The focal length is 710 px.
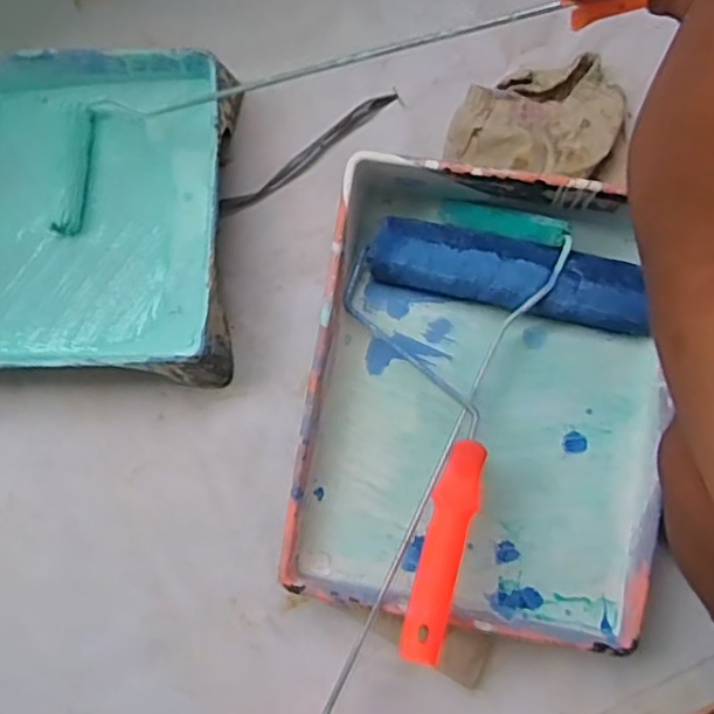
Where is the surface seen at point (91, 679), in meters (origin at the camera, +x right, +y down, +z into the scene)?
(-0.216, 0.263, 0.578)

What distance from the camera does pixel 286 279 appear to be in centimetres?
63.3

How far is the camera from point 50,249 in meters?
0.629

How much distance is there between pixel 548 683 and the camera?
55.9cm

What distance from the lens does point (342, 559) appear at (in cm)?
56.3

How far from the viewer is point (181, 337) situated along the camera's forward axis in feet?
1.946

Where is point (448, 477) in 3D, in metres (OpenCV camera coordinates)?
(0.067, 0.088, 0.521)

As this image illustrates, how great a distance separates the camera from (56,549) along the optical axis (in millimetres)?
603

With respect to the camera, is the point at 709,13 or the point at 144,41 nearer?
the point at 709,13

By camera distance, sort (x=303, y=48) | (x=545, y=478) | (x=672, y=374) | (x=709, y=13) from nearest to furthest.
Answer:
1. (x=709, y=13)
2. (x=672, y=374)
3. (x=545, y=478)
4. (x=303, y=48)

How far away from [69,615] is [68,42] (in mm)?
524

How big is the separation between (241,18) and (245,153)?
131 millimetres

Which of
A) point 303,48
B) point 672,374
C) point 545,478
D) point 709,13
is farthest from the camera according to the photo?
point 303,48

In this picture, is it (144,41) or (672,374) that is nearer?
(672,374)

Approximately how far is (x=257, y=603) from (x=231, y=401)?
6.71 inches

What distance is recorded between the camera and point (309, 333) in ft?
2.066

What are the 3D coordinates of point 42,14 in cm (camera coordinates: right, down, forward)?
(-30.2, -32.9, 69.2)

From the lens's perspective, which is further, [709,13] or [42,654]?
[42,654]

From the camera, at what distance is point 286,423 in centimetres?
61.8

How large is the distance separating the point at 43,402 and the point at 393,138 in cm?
38.9

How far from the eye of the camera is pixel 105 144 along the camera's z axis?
63.3 cm

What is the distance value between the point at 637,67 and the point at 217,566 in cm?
55.2

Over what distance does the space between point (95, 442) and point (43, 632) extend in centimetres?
16.0
